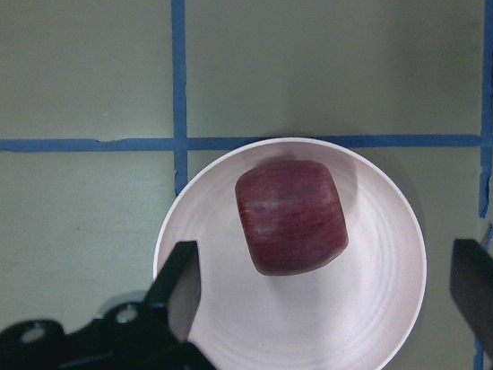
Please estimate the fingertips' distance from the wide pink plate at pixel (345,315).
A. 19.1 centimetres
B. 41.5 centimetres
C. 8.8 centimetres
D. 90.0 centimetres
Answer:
A. 19.1 centimetres
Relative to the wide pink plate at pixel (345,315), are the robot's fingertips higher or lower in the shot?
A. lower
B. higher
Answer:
B. higher
